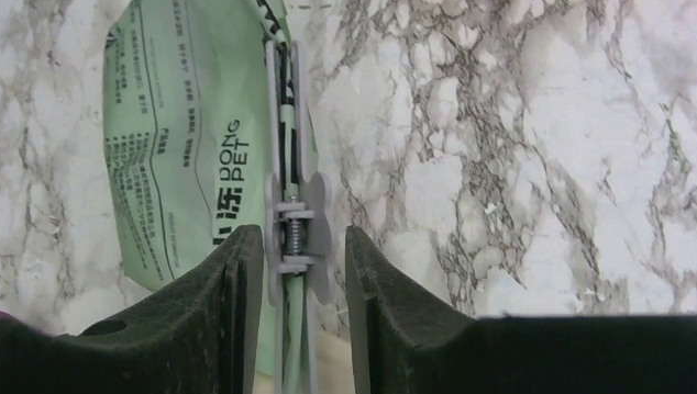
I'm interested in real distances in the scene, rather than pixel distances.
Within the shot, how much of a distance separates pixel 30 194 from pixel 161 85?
0.499ft

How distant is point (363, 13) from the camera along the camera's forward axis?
1.174ft

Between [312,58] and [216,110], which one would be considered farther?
[312,58]

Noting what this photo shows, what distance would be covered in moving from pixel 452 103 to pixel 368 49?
0.241 feet

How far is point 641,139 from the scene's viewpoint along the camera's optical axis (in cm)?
35.9

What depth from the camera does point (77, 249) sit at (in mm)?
314

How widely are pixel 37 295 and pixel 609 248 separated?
0.39 metres

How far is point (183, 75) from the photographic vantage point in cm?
24.7

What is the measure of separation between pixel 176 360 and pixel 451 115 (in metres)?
0.31

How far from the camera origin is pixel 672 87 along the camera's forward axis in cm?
36.8

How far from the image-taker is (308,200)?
173mm

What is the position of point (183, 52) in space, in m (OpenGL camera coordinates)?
(-0.088, 0.077, -0.245)

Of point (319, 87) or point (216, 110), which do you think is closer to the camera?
point (216, 110)

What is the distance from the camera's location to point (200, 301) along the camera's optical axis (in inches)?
3.39

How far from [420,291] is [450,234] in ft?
0.81

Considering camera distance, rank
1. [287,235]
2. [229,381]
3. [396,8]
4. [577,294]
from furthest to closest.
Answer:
[396,8], [577,294], [287,235], [229,381]

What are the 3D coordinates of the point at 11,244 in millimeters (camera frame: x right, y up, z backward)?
(-230, -32, -311)

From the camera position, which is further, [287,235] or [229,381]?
[287,235]

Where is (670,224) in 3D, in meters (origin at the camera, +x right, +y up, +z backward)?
(0.227, -0.019, -0.350)

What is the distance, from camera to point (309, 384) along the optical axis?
0.597 ft

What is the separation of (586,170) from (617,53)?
0.322 feet

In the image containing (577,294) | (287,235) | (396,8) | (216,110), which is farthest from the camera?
(396,8)

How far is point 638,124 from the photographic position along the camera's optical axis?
0.36 meters
